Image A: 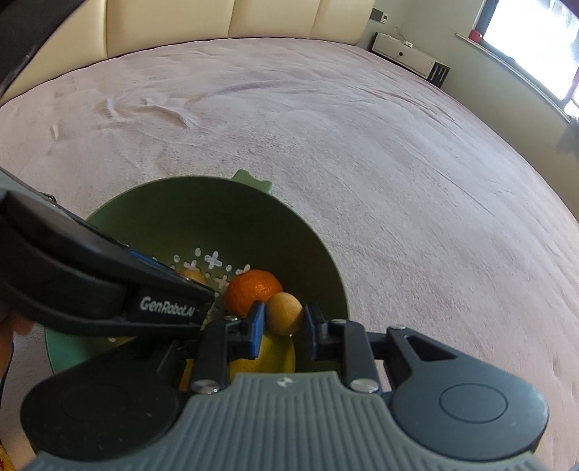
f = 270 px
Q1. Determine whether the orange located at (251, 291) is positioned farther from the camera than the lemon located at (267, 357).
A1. Yes.

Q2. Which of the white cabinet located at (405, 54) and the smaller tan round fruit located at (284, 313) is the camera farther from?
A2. The white cabinet is further.

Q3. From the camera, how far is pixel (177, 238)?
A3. I'd say 22.5cm.

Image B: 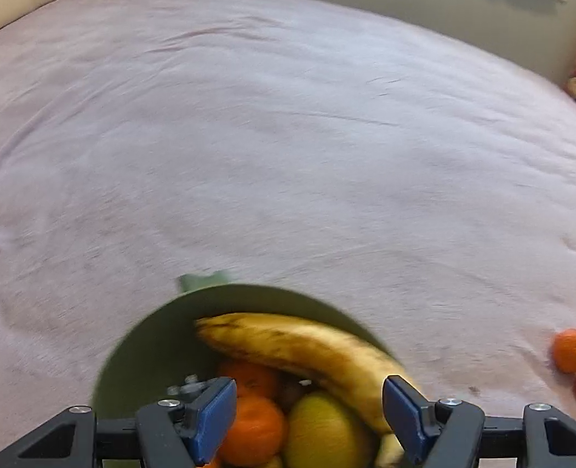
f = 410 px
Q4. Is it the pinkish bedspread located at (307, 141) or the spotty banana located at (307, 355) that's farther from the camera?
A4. That's the pinkish bedspread.

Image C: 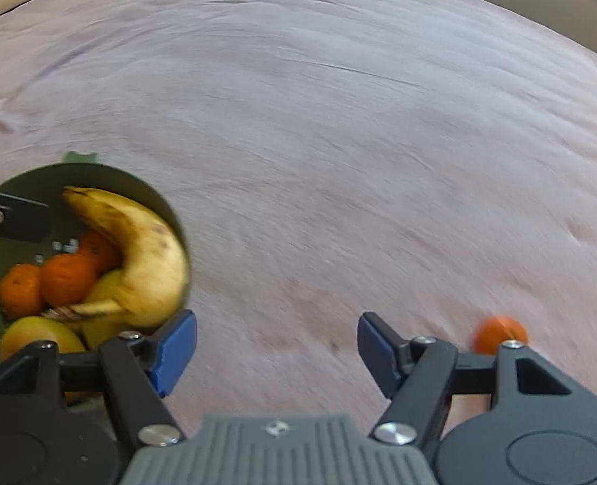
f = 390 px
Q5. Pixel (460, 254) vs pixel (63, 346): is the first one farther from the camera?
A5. Yes.

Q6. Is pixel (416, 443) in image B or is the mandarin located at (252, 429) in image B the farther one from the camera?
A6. The mandarin located at (252, 429) in image B is further away.

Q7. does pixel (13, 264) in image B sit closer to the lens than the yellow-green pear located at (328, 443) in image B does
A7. No.

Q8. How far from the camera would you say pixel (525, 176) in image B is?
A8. The depth is 62.6cm.

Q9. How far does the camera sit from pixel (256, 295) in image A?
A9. Pixel (256, 295) in image A sits about 19.3cm away.

